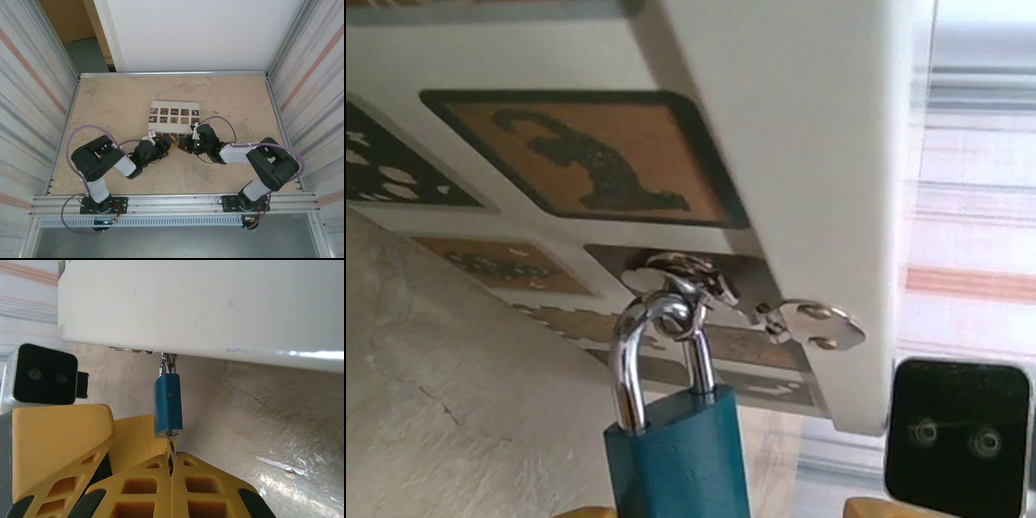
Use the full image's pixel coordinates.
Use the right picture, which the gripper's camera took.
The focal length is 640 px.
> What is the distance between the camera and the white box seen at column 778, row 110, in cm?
~5.3 centimeters
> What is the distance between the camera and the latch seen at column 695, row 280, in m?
~0.095 meters
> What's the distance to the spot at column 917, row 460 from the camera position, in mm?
~171 millimeters
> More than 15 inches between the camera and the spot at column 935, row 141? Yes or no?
yes
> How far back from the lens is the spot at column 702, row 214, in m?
~0.076 meters
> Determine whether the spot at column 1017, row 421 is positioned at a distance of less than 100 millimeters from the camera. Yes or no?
no
